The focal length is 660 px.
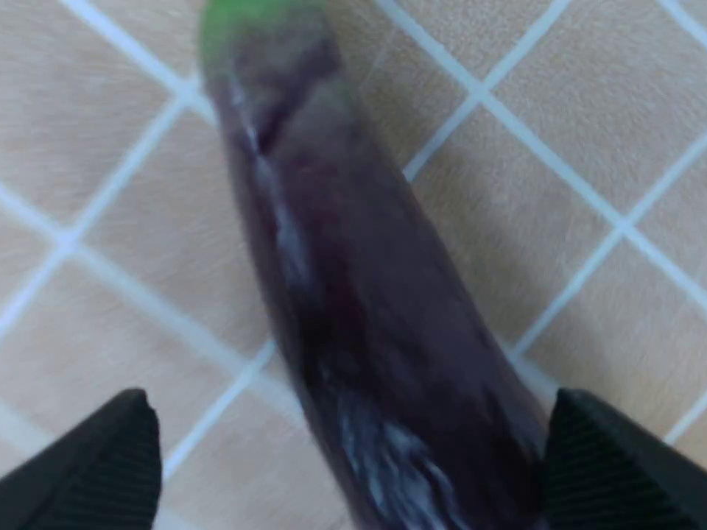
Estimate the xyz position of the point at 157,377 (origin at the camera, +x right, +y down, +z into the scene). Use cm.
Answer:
(-4.6, 2.6, 15.4)

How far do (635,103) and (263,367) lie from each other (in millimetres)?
109

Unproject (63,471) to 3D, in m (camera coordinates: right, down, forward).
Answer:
(-0.037, 0.027, 0.085)

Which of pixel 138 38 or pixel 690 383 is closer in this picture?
pixel 138 38

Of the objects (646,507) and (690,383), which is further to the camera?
(690,383)

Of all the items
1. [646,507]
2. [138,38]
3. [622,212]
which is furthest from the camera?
[622,212]

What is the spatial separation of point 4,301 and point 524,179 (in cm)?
12.2

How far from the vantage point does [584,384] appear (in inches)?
6.79

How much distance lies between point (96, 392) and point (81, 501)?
0.071 meters

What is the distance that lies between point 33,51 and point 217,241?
0.054 m

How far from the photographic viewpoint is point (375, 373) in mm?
111

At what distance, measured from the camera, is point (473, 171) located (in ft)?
0.517

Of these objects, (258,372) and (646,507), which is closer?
(646,507)

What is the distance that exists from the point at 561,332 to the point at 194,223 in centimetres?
9.4

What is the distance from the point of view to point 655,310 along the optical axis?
17.2cm

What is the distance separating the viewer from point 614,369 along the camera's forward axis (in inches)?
6.81

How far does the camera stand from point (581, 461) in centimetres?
10.4

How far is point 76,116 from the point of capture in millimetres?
142

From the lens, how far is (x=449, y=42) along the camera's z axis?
5.96 inches

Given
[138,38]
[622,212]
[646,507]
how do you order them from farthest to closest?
[622,212] > [138,38] > [646,507]

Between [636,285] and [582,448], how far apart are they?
0.256 ft

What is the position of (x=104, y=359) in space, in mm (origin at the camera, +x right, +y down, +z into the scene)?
(-57, 22, 152)

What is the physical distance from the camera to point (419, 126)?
15.3cm
